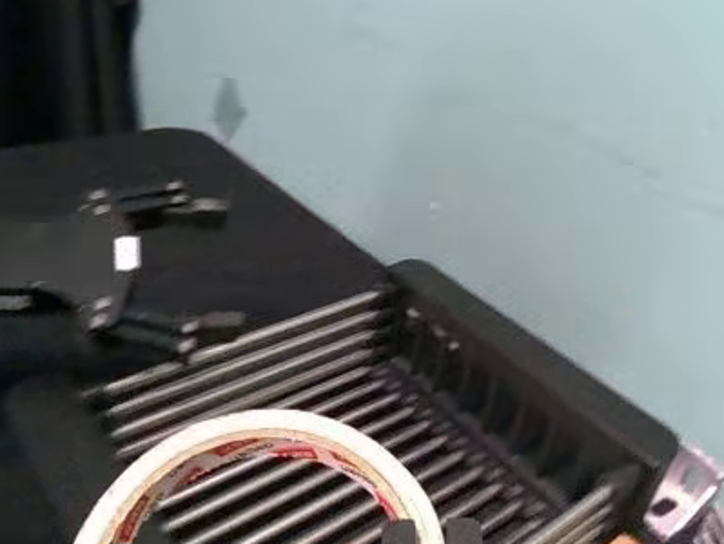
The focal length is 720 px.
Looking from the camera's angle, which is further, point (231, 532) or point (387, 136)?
point (387, 136)

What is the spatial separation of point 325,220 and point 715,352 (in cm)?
41.7

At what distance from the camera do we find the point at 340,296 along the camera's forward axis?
609mm

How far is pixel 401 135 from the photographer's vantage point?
2.019 feet

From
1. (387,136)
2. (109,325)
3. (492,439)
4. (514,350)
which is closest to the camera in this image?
(109,325)

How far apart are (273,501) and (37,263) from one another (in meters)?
0.17

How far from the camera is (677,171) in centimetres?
41.7

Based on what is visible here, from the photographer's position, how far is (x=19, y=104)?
1.08 metres

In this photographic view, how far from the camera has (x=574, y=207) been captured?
48.4cm

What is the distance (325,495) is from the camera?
0.40 m

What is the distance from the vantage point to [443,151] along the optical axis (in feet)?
1.90

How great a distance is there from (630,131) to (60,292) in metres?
0.34

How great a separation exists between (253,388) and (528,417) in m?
0.17

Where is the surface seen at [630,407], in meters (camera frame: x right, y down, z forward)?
(0.144, 0.073, 0.372)

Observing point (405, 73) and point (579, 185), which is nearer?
point (579, 185)

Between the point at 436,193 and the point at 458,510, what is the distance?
281 millimetres

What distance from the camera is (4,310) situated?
0.37 m

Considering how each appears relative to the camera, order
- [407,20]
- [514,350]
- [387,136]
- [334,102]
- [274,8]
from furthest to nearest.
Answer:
[274,8] > [334,102] > [387,136] > [407,20] > [514,350]

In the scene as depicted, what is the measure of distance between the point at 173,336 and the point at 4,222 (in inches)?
4.19

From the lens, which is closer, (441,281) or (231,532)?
(231,532)

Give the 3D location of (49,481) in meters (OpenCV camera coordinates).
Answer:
(-0.131, 0.089, 0.303)

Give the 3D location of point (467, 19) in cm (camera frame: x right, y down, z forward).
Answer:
(7.7, -18.4, 53.0)

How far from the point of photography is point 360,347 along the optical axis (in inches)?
19.18
